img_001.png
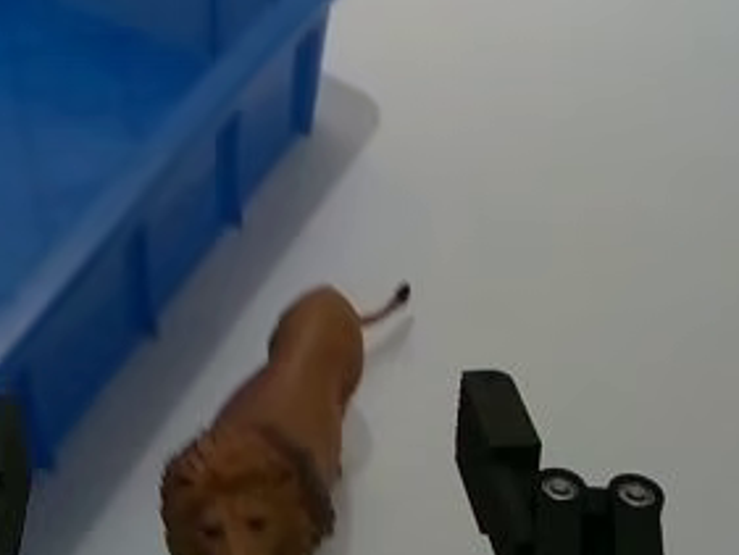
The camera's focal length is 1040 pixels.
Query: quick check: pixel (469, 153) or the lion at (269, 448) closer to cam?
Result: the lion at (269, 448)
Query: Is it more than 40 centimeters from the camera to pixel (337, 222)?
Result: no
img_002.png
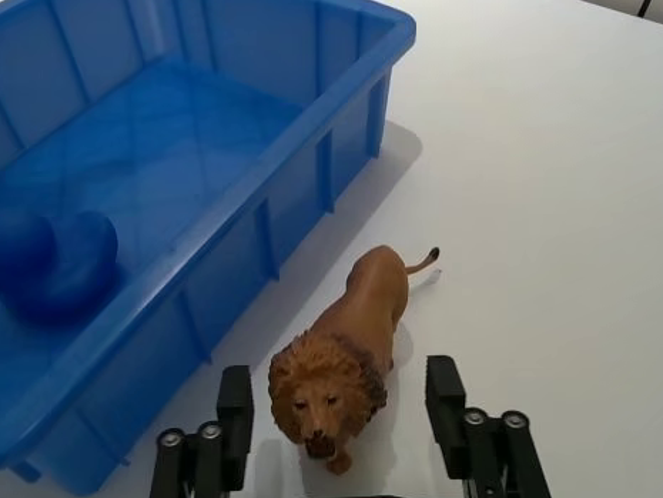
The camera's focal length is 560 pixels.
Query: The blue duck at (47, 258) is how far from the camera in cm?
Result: about 21.6 centimeters
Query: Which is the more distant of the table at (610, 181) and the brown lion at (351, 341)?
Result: the table
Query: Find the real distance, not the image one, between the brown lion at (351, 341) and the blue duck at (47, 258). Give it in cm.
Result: about 13.0 centimeters
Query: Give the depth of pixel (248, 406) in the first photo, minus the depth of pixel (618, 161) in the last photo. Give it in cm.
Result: -8.6 centimeters
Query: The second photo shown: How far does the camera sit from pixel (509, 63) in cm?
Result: about 36.7 centimeters
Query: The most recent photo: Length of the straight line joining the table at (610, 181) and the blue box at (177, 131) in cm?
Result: about 23.7 centimeters
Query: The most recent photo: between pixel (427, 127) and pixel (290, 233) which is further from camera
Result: pixel (427, 127)
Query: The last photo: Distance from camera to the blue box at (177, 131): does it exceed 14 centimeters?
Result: yes
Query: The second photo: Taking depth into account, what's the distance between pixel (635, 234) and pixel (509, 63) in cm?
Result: about 15.0 centimeters
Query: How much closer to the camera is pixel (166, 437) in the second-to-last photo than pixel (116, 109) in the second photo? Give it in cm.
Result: 4.9 centimeters
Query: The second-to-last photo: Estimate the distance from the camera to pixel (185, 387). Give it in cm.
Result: about 28.2 centimeters
